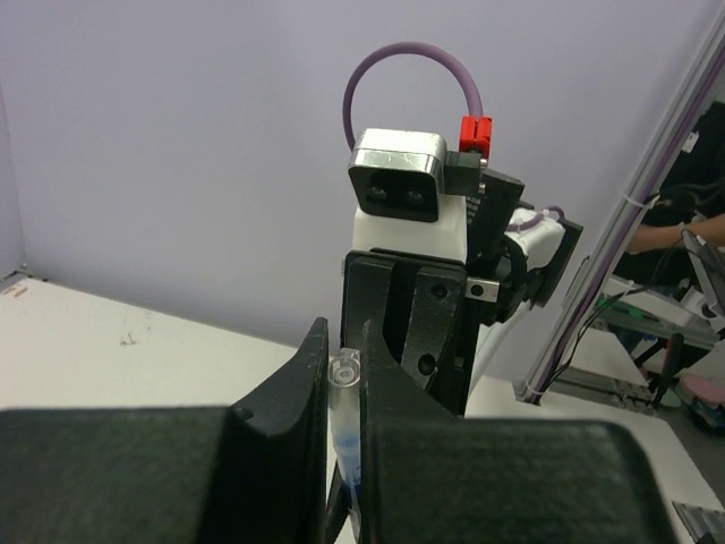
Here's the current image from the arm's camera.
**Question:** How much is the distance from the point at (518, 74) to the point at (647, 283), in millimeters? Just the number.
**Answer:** 437

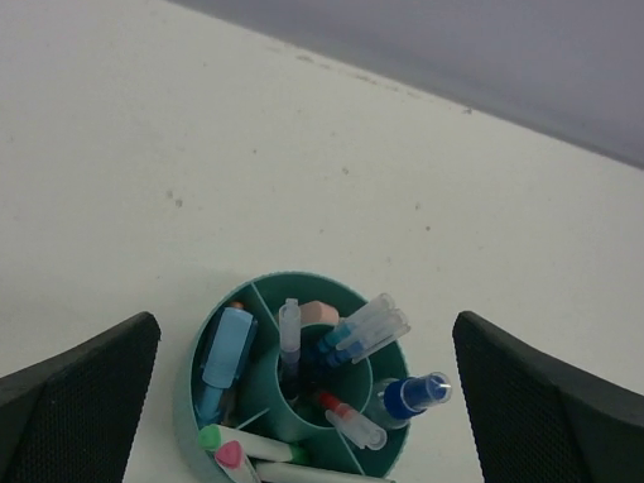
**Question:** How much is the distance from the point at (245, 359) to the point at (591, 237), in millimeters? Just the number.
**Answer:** 532

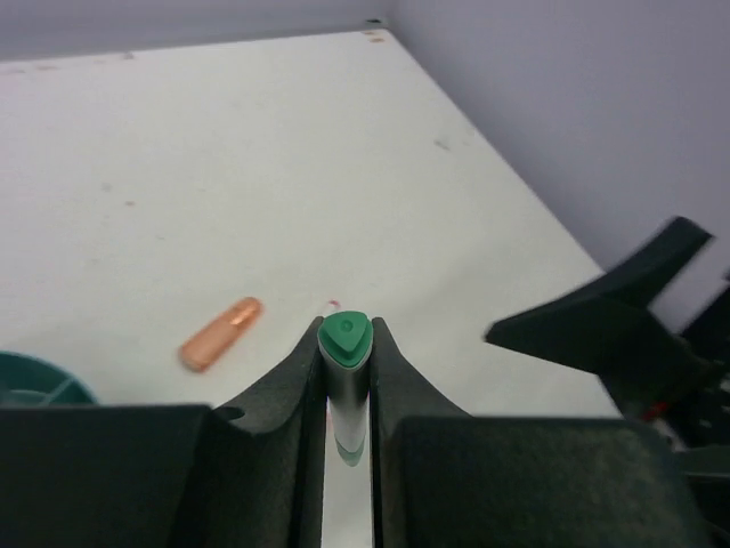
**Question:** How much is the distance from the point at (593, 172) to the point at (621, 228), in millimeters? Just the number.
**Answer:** 93

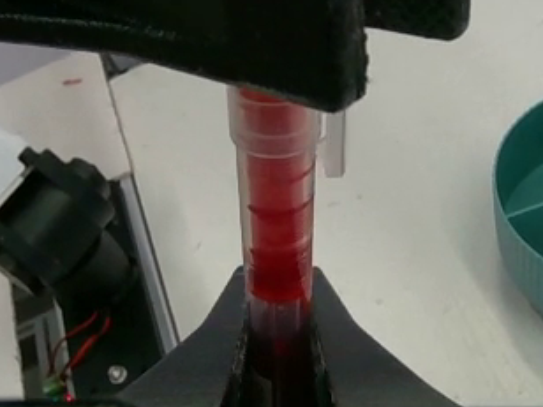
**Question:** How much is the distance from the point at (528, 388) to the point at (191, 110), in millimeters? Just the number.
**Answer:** 386

